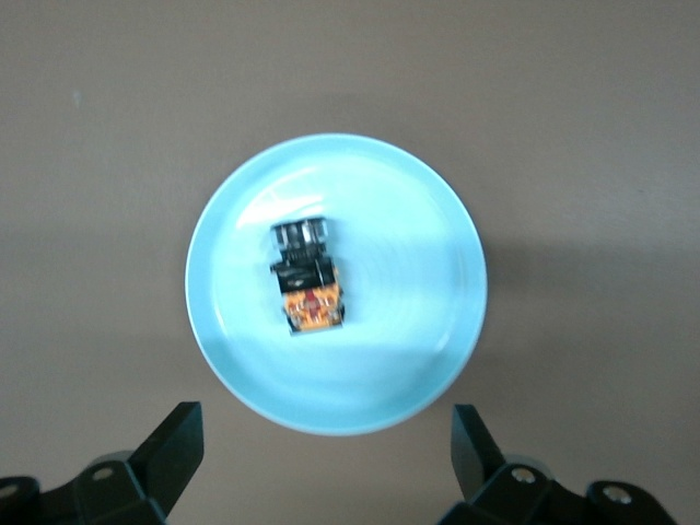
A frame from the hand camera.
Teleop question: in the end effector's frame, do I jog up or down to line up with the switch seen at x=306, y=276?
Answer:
Go up.
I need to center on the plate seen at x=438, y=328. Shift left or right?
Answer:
Right.
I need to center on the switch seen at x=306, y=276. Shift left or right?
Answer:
Left.
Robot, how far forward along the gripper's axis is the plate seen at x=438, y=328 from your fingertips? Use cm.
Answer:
11.2 cm forward.
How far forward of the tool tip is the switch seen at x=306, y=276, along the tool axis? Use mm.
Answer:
I'd say 89 mm.
